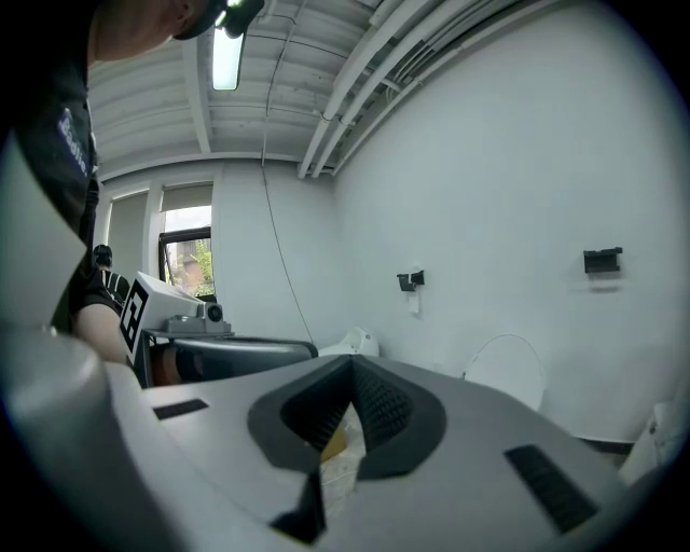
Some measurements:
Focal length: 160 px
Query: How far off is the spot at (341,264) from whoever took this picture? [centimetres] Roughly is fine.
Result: 204 cm from the camera.
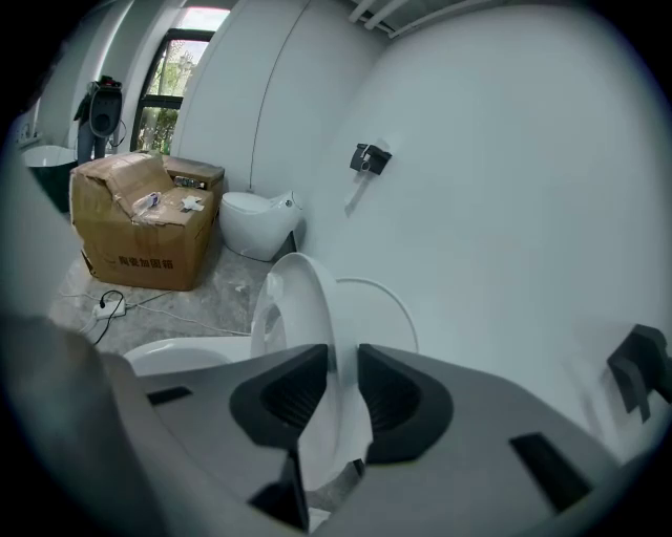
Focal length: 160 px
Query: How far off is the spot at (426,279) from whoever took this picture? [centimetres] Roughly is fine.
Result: 42 cm from the camera.
